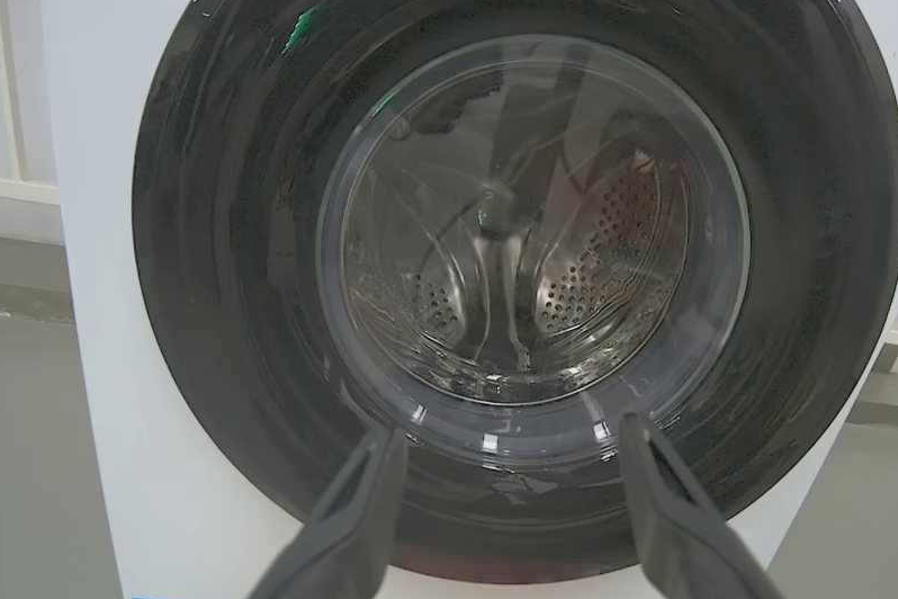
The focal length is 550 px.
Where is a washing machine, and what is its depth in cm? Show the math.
Pixel: (505, 191)
Edges: (77, 313), (892, 313)
Size in pixels = 892 - 77 = 815 px
Real size: about 51.3 cm
Depth = focal length * real size / size in pixels = 550 * 51.3 / 815 = 34.6 cm
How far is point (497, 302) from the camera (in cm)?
39.9
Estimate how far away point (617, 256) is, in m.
0.388
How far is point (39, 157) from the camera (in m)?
0.912
